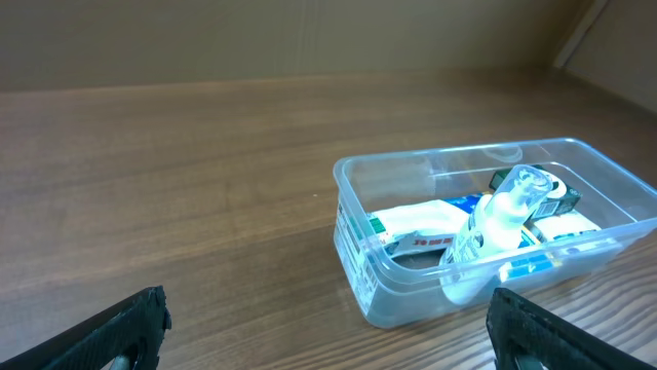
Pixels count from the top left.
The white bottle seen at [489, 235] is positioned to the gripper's right.
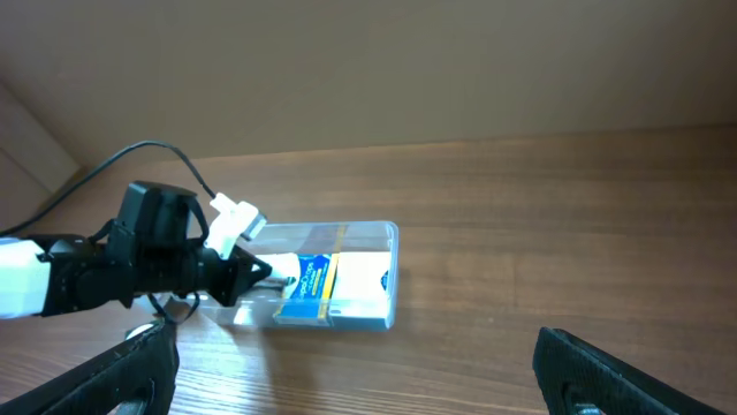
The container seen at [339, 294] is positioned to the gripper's left.
